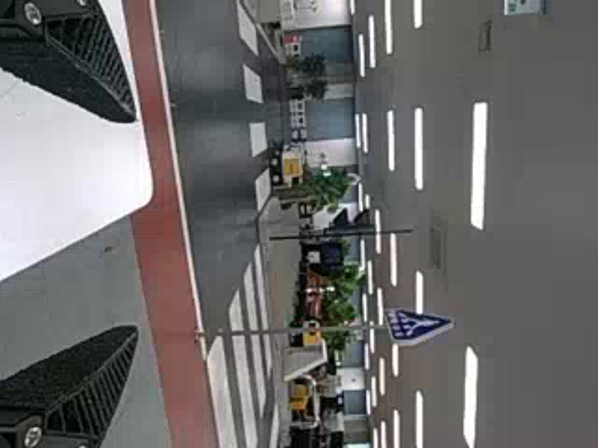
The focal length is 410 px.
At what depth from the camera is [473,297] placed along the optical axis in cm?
457.4

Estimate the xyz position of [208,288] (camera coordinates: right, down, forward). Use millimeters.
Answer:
(-875, 621, 3915)

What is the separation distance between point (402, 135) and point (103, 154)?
309.29 inches

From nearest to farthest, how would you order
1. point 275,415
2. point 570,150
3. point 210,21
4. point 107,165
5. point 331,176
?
point 107,165 → point 570,150 → point 210,21 → point 275,415 → point 331,176

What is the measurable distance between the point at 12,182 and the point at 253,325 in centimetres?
566.8

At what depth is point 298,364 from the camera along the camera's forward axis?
7.430 metres

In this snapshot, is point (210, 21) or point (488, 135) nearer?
point (488, 135)

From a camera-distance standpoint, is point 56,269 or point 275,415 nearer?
point 56,269

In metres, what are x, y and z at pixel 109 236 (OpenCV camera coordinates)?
(-1.011, 0.064, 2.150)

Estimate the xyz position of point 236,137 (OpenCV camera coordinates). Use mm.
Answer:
(-871, -1208, 5628)

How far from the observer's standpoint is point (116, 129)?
0.558 metres

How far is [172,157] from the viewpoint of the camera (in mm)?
3221

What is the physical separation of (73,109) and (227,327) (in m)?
4.231

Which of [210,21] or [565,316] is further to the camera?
[210,21]

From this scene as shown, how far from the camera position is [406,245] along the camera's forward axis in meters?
7.958

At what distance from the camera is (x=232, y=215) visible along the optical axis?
16.810 ft

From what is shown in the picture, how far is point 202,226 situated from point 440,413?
4836 mm

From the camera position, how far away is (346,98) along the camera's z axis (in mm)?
13553

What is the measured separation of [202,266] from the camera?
378.8 cm

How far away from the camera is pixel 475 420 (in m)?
4.748

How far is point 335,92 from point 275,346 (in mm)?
9171

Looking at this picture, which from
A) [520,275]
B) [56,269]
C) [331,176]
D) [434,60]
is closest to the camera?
[56,269]

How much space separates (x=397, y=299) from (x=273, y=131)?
4.979 metres
